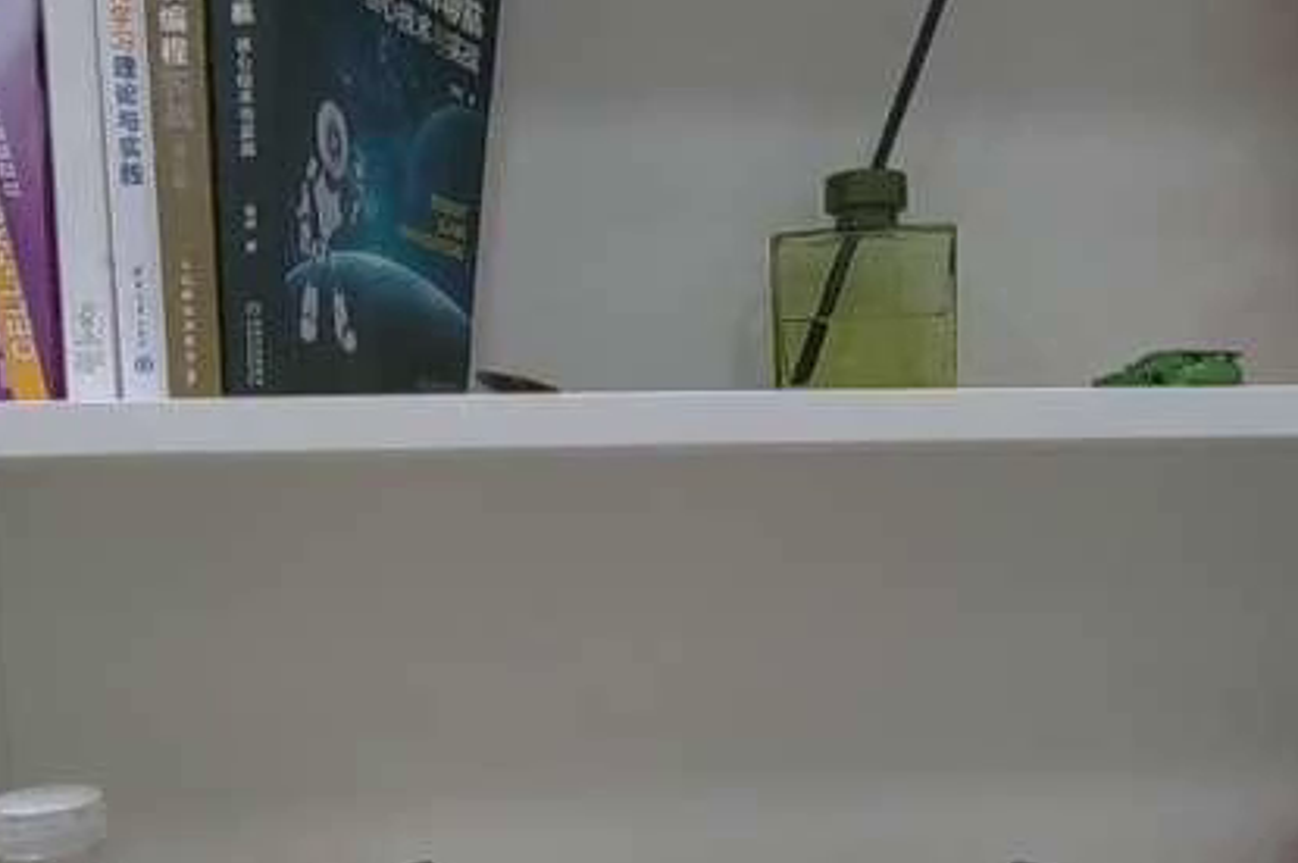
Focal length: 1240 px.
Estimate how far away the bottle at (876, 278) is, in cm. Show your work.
Physical size ≈ 8.7 cm
Edges: (774, 278), (955, 278)
Size in pixels = 955 - 774 = 181 px
Depth = focal length * physical size / size in pixels = 1240 * 8.7 / 181 = 59.6 cm
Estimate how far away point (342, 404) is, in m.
0.408
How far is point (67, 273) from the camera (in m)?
0.450
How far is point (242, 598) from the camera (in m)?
0.648
